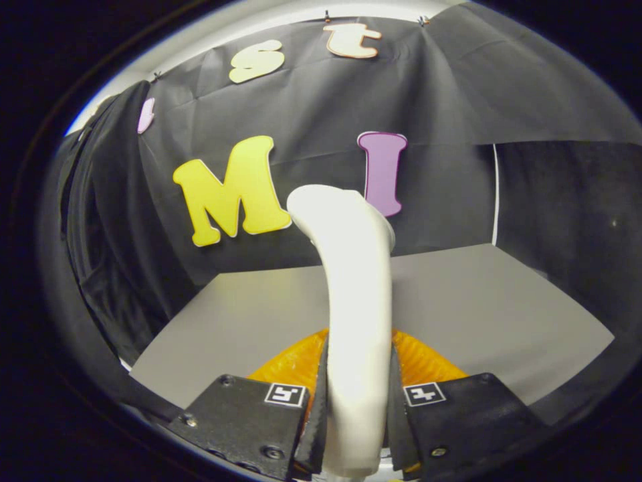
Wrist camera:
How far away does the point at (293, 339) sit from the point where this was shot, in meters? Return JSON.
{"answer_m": 0.175}
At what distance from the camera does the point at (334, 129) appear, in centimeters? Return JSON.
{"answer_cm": 53.2}
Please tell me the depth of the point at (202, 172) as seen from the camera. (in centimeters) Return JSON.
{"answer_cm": 54.4}
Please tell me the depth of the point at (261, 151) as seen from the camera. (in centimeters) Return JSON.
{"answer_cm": 53.9}
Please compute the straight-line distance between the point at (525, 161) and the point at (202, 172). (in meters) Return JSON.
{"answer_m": 0.913}
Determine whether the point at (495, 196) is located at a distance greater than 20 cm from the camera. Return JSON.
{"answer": true}
